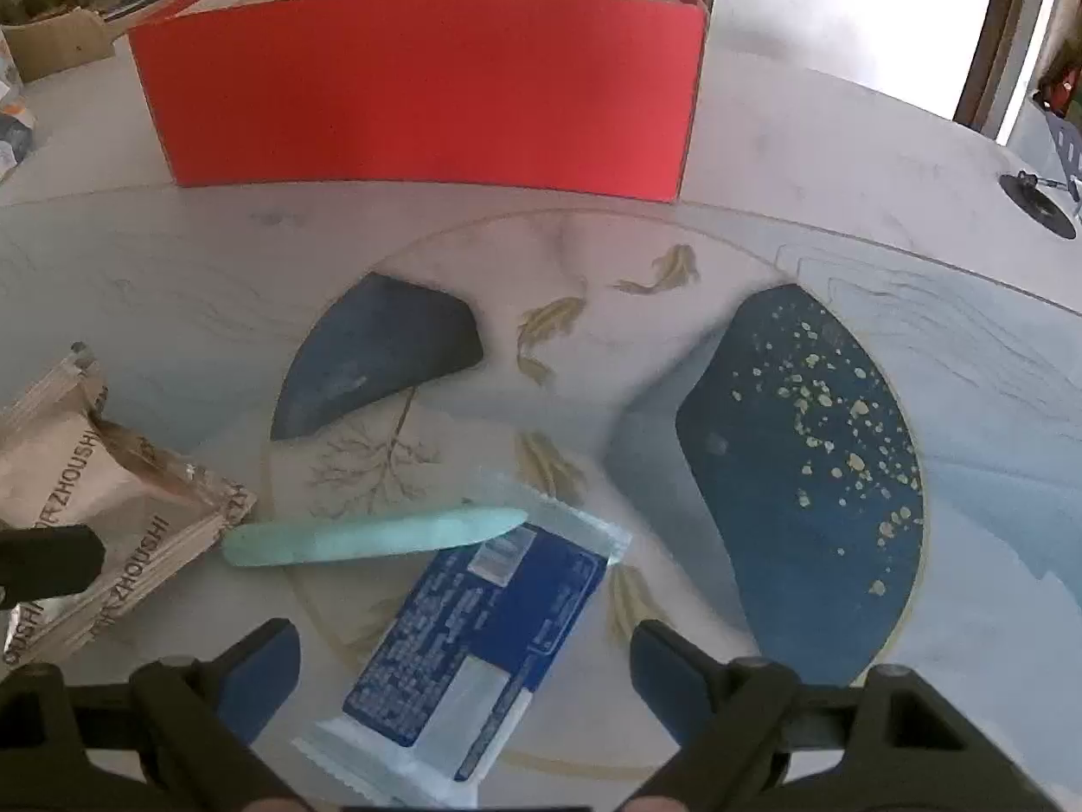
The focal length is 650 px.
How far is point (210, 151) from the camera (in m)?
0.299
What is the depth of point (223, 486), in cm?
20.5
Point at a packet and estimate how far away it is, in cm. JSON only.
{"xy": [479, 631], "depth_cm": 16.4}
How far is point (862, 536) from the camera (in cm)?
19.0
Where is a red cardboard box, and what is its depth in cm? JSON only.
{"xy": [536, 57], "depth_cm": 23.4}
